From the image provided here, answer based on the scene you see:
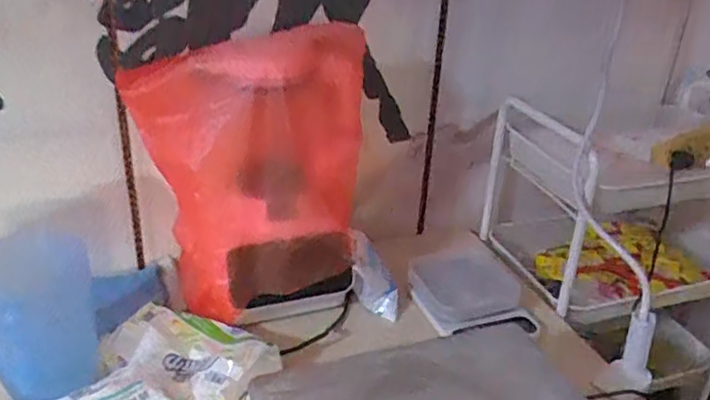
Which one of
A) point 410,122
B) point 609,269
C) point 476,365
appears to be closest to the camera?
point 476,365

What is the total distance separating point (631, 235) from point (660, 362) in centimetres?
26.9

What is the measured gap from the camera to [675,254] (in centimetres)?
122.0

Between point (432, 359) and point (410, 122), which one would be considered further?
point (410, 122)

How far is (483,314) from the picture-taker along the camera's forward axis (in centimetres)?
96.6

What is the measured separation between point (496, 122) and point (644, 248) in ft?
1.446

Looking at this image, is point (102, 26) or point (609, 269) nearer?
point (102, 26)

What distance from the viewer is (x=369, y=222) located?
3.851ft

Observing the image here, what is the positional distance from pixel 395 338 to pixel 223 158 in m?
0.380

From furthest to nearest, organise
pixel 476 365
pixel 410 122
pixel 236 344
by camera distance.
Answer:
pixel 410 122, pixel 236 344, pixel 476 365

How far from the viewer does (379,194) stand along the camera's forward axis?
3.773 ft

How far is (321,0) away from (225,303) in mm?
469

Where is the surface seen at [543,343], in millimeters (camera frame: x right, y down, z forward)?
(266, 202, 898)

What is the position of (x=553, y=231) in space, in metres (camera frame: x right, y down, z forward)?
(0.392, 0.062, 1.256)

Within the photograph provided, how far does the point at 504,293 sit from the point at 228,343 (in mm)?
436

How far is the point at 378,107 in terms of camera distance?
1.052 metres

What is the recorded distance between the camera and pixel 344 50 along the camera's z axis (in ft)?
2.672

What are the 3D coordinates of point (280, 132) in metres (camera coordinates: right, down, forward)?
(-0.100, -0.090, 0.852)

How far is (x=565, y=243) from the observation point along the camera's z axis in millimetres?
1278

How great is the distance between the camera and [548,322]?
96.4 cm

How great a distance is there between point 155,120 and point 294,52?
198 millimetres

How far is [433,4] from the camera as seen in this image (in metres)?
1.118

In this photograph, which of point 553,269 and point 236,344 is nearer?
point 236,344
